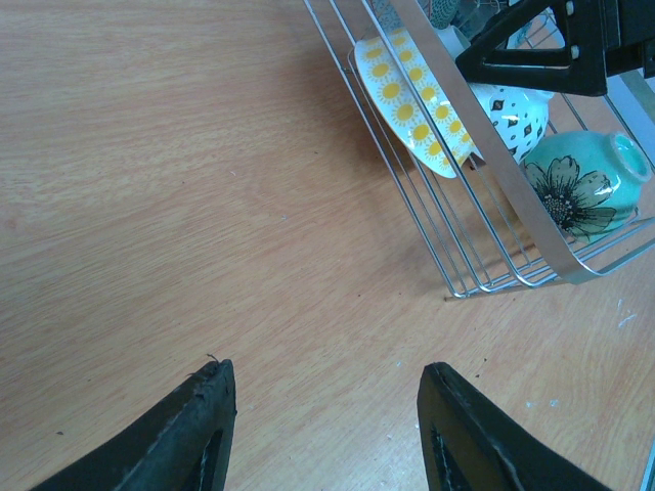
Q: What's the camera depth reading for the point at (585, 28) in centimeters?
A: Its depth is about 19.5 centimeters.
Q: depth check: the point at (194, 33) vs the point at (311, 309), which is farther
A: The farther one is the point at (194, 33).
Q: How far off is the table seen at (154, 205) from whoever took this picture in centimeters?
A: The table seen at (154, 205) sits about 22.4 centimeters away.
Q: Tell me if the point at (416, 136) is nearer to the camera than 50 centimeters.
A: Yes
